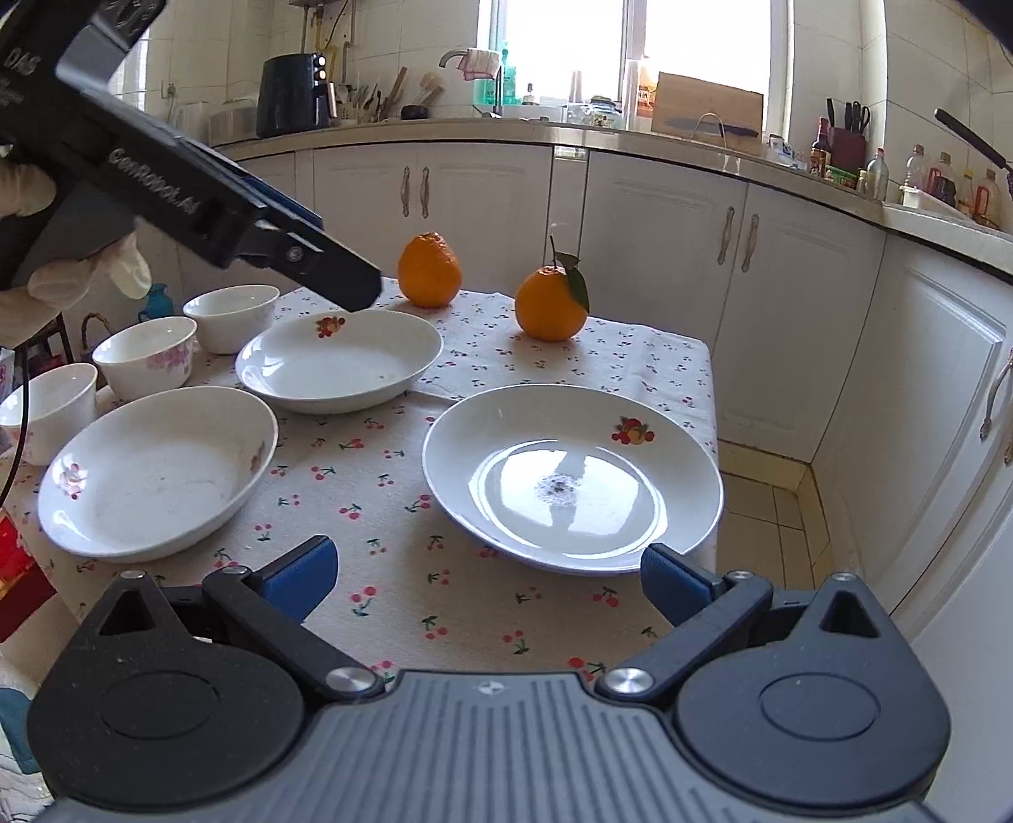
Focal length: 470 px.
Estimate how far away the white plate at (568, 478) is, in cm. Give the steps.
Actual size ≈ 17.8 cm
Edges: (424, 445), (720, 513)
Apparent size = √((720 − 424)² + (513 − 445)²) = 304 px
Distance = focal length × actual size ÷ apparent size = 470 × 17.8 ÷ 304 = 27.5 cm
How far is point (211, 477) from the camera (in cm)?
27.6
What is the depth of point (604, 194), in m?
1.001
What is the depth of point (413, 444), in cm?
33.6
